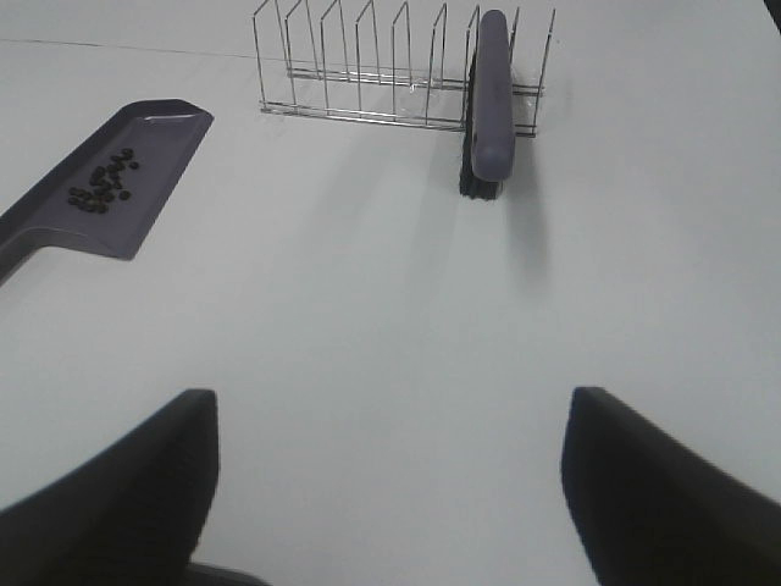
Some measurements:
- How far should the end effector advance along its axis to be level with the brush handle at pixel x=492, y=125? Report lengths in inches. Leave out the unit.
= 12.1
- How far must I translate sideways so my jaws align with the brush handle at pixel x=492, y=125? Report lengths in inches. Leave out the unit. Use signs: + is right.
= 2.9
